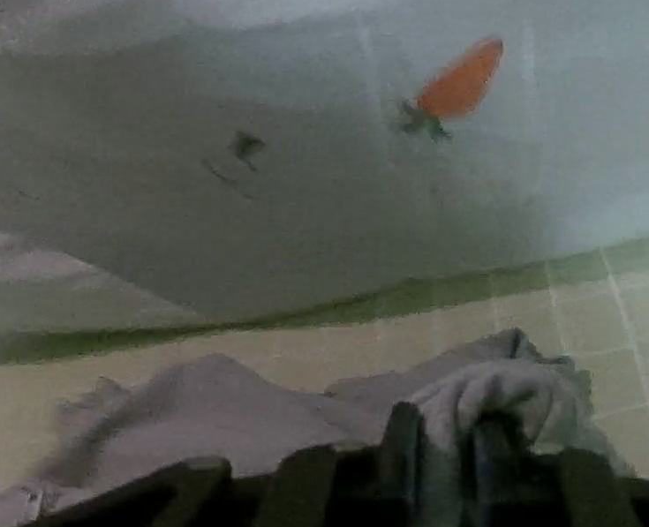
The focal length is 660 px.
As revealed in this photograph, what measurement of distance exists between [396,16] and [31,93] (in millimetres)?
243

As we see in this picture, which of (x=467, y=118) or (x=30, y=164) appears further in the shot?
(x=30, y=164)

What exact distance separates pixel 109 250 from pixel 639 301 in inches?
14.14

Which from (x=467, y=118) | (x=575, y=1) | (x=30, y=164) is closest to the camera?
(x=575, y=1)

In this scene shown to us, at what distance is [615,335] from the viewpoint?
0.306 meters

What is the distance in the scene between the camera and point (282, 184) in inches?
15.43

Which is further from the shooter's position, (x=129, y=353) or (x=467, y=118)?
(x=129, y=353)

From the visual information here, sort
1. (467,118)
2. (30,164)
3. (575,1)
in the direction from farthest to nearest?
1. (30,164)
2. (467,118)
3. (575,1)

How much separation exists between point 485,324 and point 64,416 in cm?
29.9

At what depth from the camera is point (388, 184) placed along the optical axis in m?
0.375

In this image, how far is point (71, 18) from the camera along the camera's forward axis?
0.336 meters

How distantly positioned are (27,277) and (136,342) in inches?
4.98

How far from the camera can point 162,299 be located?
1.521 ft

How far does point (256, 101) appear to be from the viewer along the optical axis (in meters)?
0.359

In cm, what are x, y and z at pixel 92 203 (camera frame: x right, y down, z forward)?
(-16.7, -4.1, 44.9)

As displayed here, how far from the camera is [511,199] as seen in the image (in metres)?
0.368

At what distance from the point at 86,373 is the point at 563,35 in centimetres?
39.7

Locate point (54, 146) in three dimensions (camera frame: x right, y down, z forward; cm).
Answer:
(-18.8, -7.8, 42.1)

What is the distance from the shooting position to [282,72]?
34.2 centimetres

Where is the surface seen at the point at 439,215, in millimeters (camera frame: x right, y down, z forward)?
(66, -28, 378)

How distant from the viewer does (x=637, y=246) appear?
34.7cm

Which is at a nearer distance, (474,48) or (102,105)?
(474,48)

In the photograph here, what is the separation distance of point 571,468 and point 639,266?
0.289m
